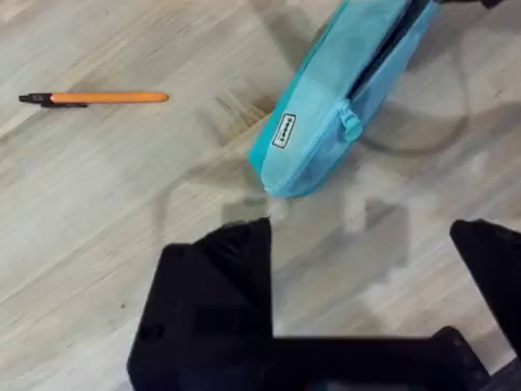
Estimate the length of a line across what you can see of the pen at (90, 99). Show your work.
Real size ≈ 14.5 cm
Endpoints: (20, 99), (165, 99)
Size in pixels = 165 - 20 = 145 px
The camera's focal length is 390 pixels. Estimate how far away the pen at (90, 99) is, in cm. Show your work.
Distance = focal length × real size / size in pixels = 390 × 14.5 / 145 = 39.0 cm
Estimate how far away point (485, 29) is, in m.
0.412
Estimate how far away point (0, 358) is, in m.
0.402
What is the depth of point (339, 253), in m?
0.411
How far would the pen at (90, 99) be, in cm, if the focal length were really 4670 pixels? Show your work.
Distance = focal length × real size / size in pixels = 4670 × 14.5 / 145 = 467.0 cm
